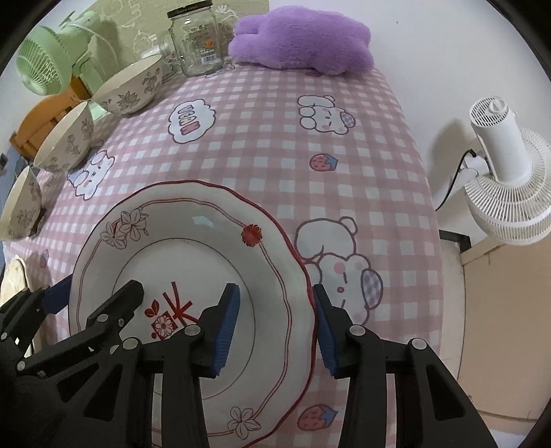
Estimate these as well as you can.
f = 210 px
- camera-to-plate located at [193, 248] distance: 5.3 inches
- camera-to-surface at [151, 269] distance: 5.2 inches
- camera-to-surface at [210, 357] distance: 2.6 inches
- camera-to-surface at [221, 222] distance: 4.8 inches
